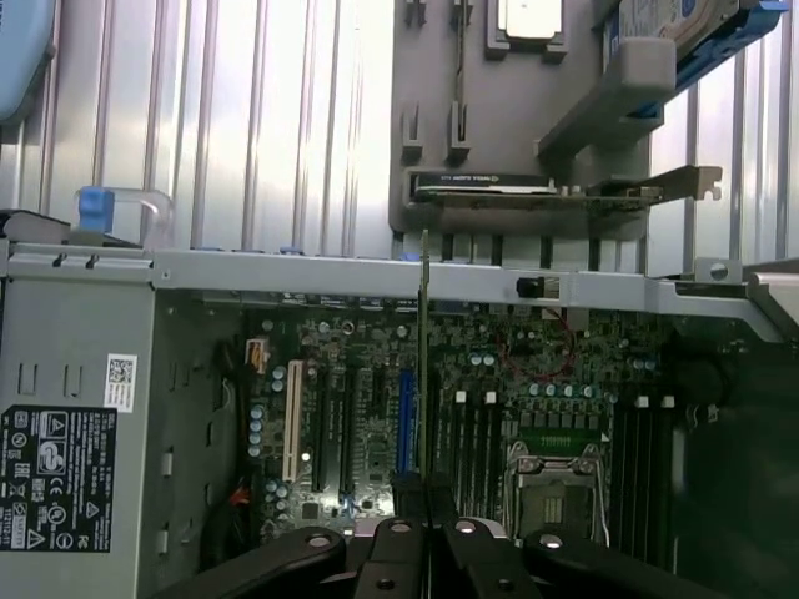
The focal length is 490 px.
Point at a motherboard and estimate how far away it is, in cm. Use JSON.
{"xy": [528, 381], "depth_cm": 37.2}
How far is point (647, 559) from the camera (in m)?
0.369
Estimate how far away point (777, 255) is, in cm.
40.8
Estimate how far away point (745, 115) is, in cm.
41.0
